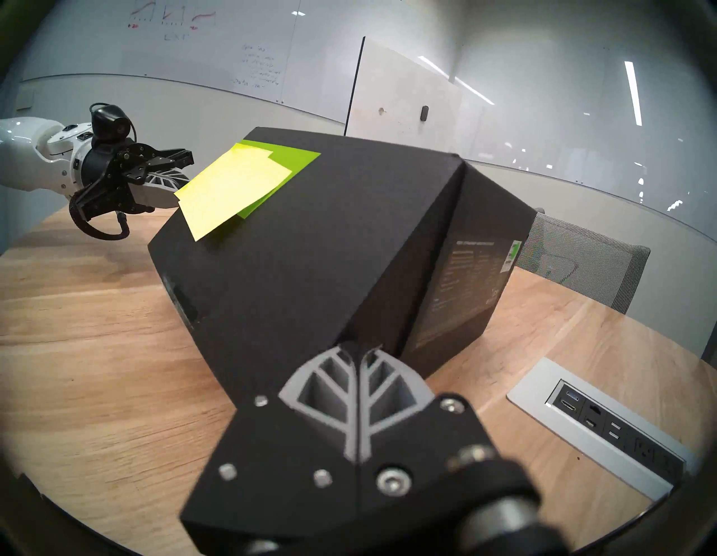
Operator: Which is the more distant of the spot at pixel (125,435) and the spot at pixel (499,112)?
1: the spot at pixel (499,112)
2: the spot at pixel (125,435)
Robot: 1
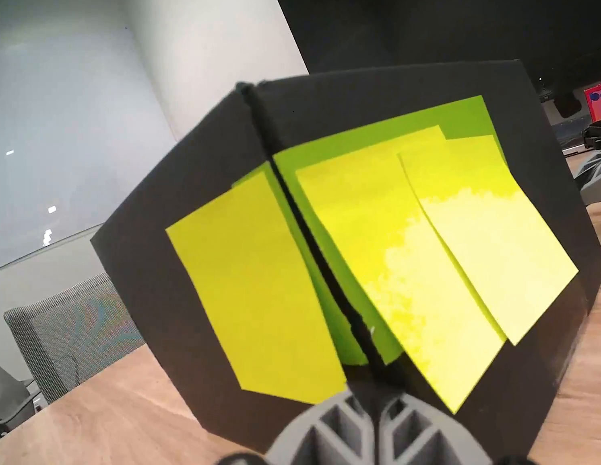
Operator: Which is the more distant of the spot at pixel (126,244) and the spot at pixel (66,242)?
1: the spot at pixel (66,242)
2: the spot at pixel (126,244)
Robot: 1
